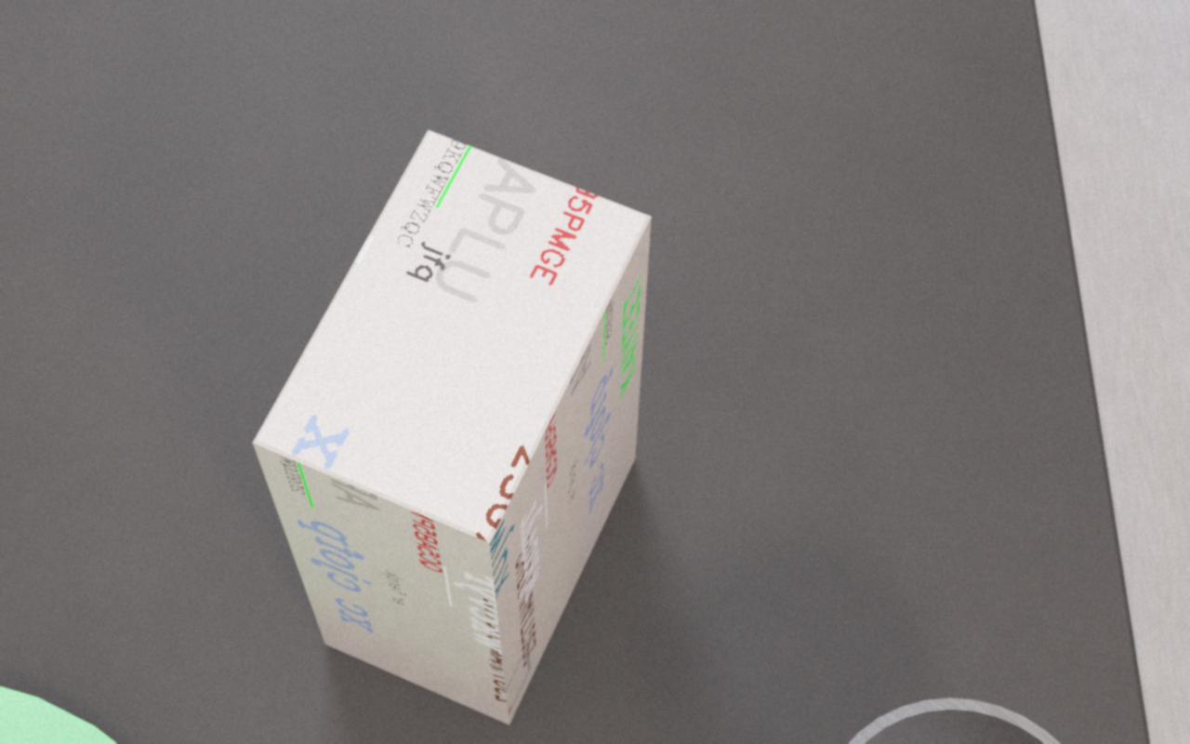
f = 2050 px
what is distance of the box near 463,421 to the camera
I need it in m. ~0.495 meters.
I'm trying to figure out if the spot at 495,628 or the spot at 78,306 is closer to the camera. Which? The spot at 495,628.
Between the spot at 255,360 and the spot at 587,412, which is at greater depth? The spot at 255,360.
